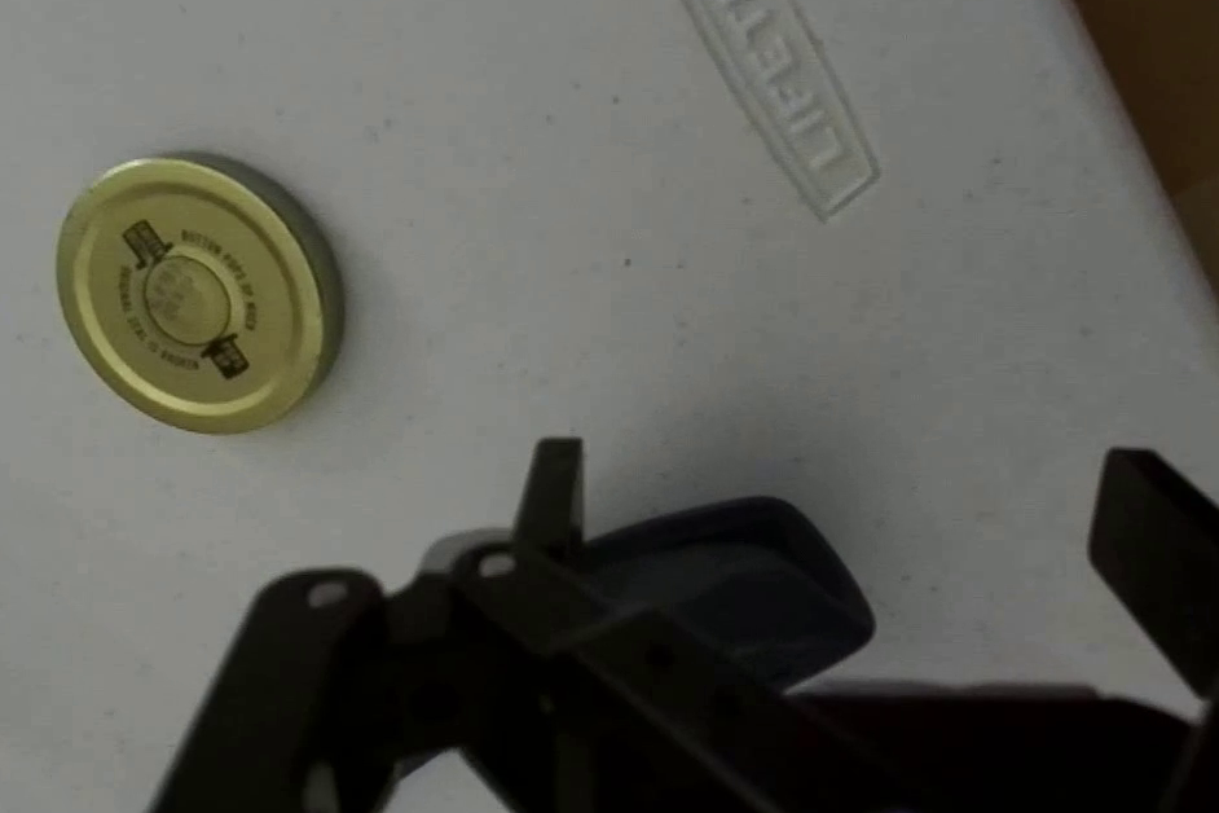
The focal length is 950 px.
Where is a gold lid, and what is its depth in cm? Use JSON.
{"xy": [198, 281], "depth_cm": 22.3}
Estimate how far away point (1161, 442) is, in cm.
21.7
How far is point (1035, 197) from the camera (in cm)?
20.2
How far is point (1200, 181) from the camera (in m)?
0.225
